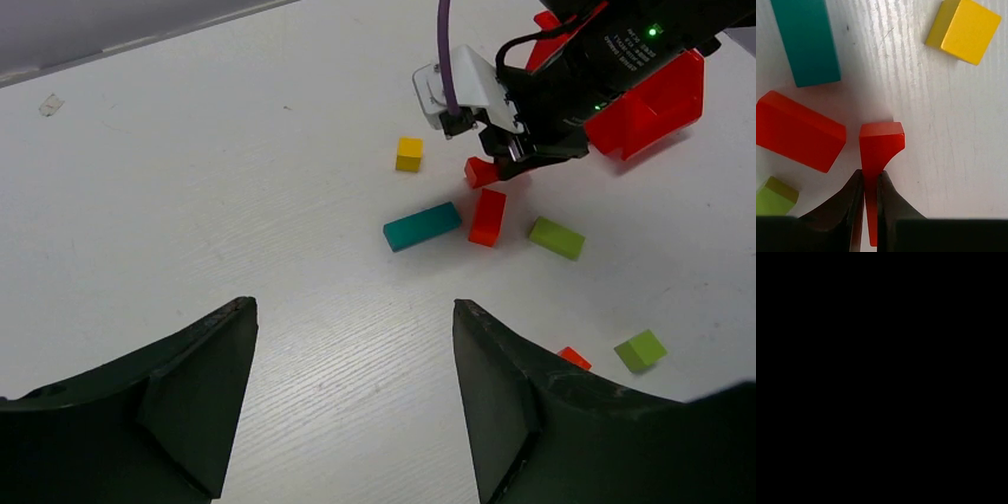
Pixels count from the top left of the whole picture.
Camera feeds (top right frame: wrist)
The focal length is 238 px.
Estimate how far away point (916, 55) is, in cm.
14.2
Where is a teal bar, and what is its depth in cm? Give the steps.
Pixel: (805, 39)
Edges: (784, 45), (831, 33)
Span in pixels = sqrt((831 - 784)^2 + (45 - 33)^2) = 49 px
Physical span: about 2.5 cm
Depth = focal length * physical span / span in pixels = 238 * 2.5 / 49 = 12.1 cm
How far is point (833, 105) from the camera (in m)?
0.149
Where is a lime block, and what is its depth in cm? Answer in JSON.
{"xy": [770, 196], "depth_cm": 15.9}
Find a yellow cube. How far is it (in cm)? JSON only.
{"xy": [964, 30], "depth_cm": 11.7}
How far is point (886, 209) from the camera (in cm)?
8.5
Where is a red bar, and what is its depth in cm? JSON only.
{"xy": [794, 131], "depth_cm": 12.9}
